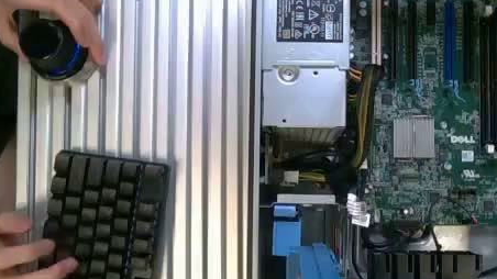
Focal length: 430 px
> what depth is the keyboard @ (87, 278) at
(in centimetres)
Roughly 45.2 centimetres.
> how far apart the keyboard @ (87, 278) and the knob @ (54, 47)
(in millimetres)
About 240 millimetres, straight-line.
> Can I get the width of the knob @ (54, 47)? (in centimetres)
It measures about 5.2 centimetres.
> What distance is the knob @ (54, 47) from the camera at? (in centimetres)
Estimated at 43.4 centimetres.
